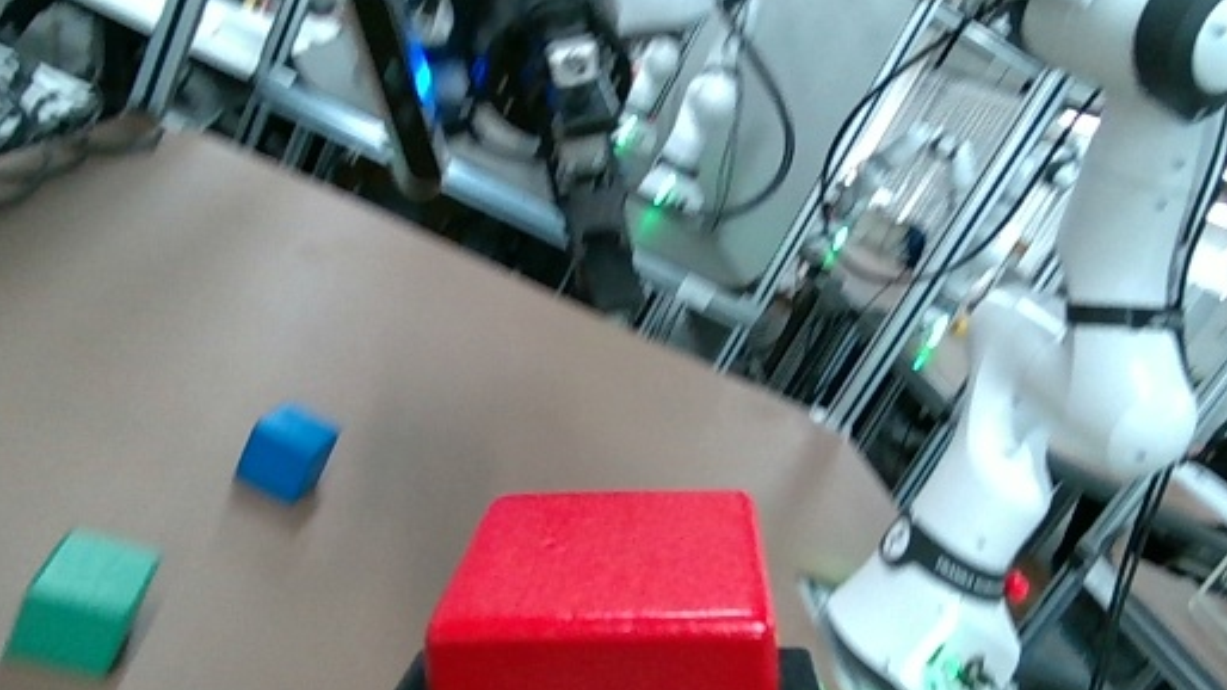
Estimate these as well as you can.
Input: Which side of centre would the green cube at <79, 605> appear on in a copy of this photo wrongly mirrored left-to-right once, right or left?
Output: Right
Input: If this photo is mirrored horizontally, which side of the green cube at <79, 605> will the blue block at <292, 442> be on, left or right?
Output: Left
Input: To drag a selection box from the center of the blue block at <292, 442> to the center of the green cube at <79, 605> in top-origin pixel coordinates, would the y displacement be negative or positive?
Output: Positive
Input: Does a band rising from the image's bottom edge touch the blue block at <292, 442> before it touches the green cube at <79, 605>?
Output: No
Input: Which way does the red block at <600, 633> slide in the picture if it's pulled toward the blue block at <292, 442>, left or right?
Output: Left
